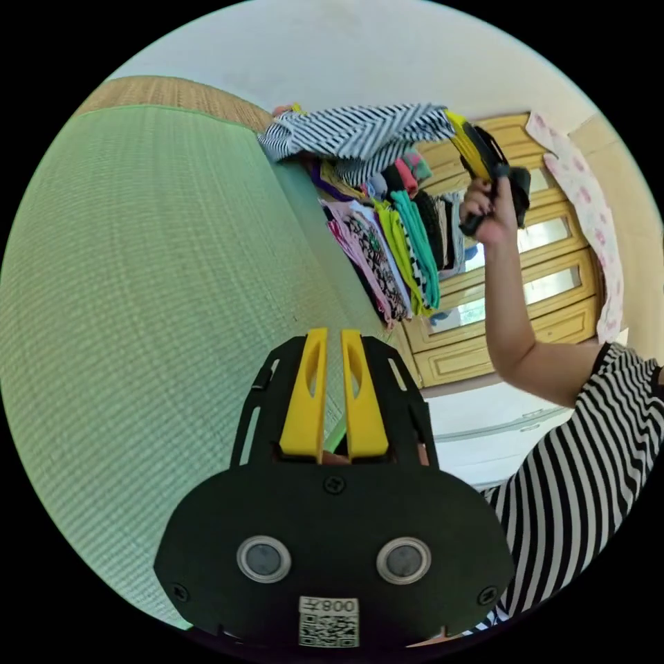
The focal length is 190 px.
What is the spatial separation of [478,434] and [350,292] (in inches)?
75.10

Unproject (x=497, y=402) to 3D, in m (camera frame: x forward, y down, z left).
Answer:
(1.271, 0.546, -1.388)

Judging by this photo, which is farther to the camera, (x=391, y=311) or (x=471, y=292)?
(x=471, y=292)

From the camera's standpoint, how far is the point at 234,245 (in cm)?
23.0

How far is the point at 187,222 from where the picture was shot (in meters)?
0.17

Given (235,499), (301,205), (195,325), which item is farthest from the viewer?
(301,205)

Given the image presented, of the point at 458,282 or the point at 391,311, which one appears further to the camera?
the point at 458,282

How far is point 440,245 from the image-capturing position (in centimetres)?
85.3

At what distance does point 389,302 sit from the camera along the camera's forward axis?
1.971 feet

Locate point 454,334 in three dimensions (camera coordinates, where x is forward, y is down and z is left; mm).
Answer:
(1331, -36, -904)

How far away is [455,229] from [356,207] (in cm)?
66.0

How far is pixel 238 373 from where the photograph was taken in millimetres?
196

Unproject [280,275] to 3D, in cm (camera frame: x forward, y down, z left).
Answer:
(29.2, -10.0, 8.7)

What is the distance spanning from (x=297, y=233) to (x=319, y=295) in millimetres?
146

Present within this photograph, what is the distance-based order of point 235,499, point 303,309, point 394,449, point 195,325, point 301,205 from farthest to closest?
point 301,205
point 303,309
point 195,325
point 394,449
point 235,499

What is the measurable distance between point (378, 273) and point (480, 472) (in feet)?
8.12

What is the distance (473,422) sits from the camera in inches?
56.26

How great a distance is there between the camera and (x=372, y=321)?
564 mm

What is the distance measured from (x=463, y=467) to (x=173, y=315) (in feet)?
8.54

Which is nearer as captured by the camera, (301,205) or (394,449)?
(394,449)

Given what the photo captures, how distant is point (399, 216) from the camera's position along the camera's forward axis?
0.49m

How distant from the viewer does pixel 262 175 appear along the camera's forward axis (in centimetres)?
31.8

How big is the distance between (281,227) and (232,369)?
28.1 cm
